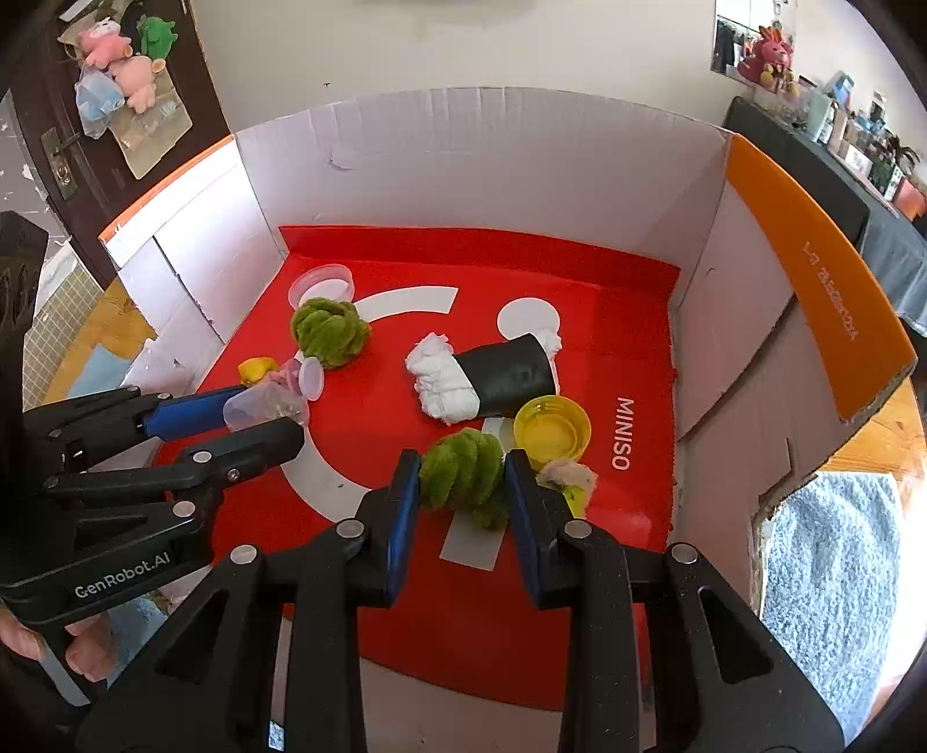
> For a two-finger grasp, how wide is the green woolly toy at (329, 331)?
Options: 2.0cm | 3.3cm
3.3cm
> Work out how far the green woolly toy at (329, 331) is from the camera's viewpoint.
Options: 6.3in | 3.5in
6.3in
